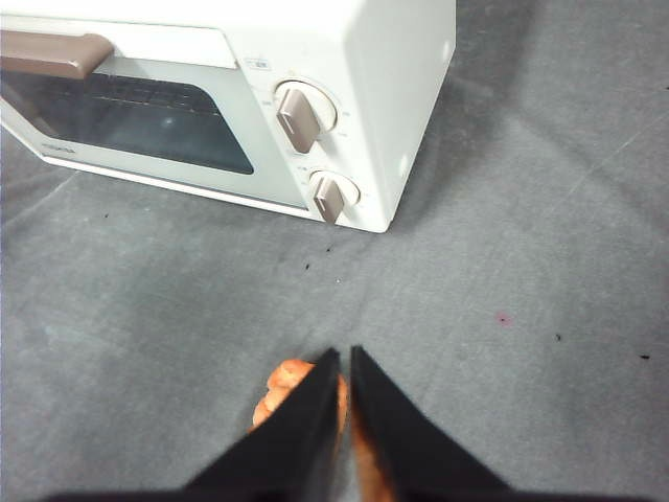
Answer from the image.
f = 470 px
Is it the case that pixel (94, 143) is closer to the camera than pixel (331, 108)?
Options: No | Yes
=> No
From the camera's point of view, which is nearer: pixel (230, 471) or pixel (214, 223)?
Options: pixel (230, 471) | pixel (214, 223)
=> pixel (230, 471)
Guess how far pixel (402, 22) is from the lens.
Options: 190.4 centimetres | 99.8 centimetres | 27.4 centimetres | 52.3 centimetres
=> 27.4 centimetres
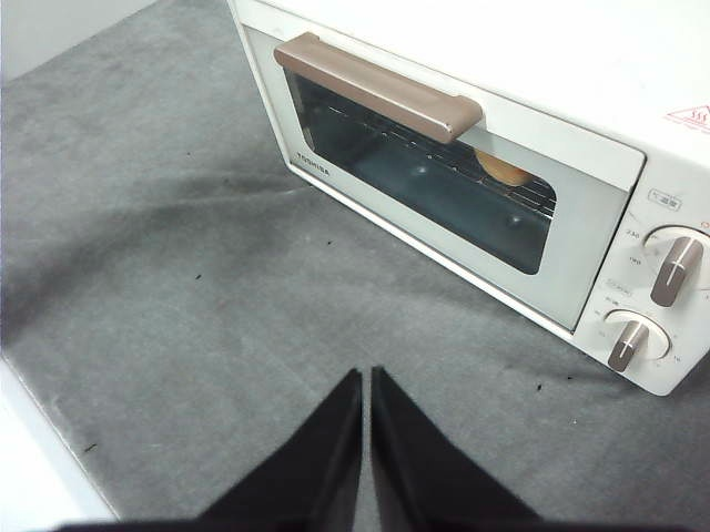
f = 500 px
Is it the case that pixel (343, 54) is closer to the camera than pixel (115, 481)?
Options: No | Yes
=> Yes
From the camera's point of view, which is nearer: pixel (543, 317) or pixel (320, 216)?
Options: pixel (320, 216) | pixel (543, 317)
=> pixel (543, 317)
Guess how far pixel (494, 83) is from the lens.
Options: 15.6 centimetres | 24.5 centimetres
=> 24.5 centimetres
